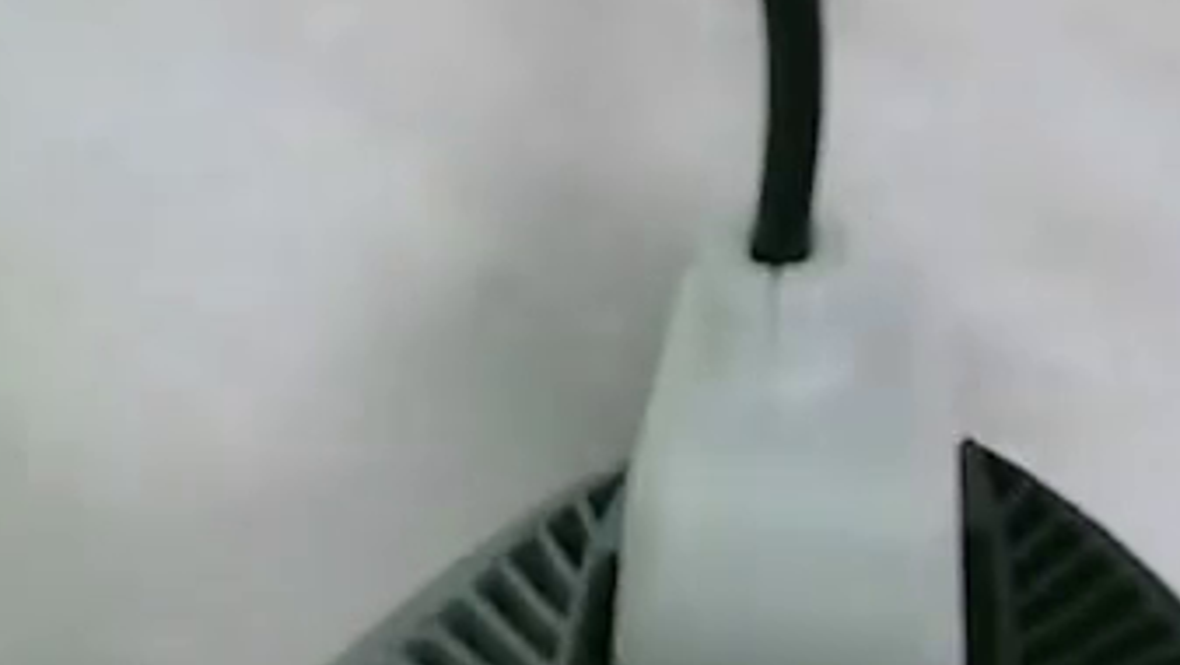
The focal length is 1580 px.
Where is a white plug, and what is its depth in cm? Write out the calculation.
Position in the image: (793, 498)
Edge pixels: (618, 633), (961, 633)
Span in pixels = 961 - 618 = 343 px
Physical span ~ 2.2 cm
Depth = focal length * physical span / span in pixels = 1580 * 2.2 / 343 = 10.1 cm
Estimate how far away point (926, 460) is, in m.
0.107
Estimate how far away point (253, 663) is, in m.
0.134
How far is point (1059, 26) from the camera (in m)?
0.113
